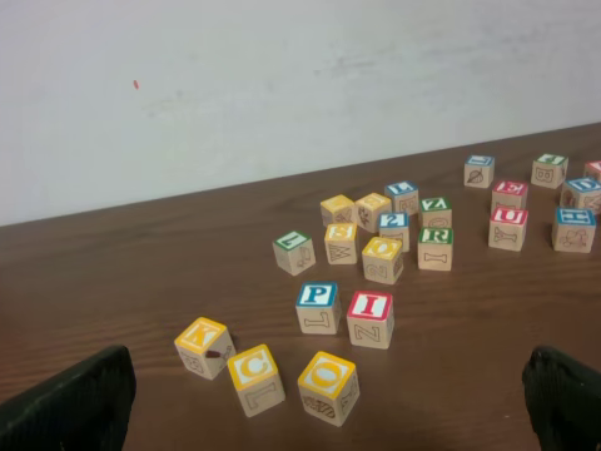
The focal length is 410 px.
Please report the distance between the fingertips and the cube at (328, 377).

17.9 cm

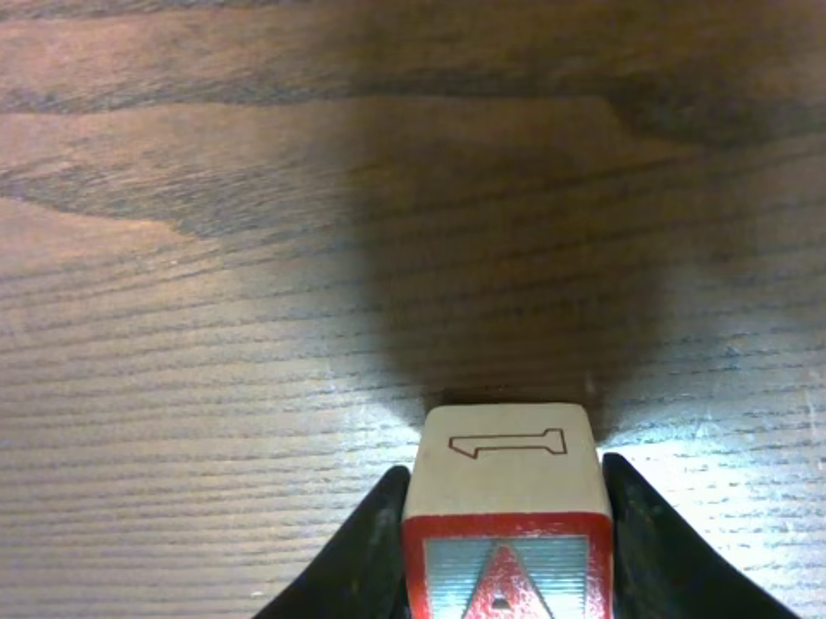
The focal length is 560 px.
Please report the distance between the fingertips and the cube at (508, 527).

1.8 cm

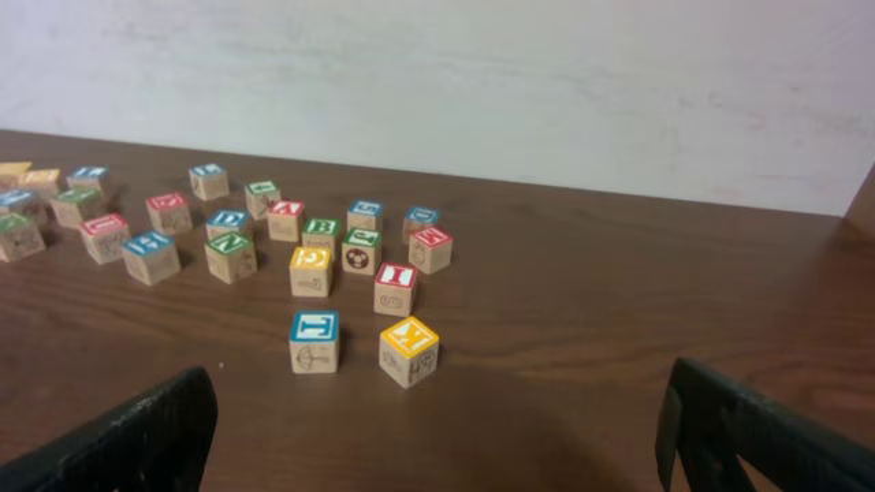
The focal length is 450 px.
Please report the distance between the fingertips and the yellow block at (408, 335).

21.2 cm

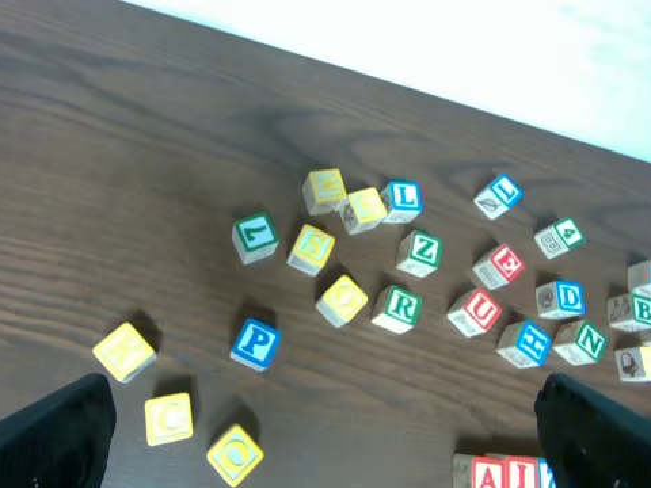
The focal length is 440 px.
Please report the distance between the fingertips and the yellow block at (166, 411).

25.2 cm

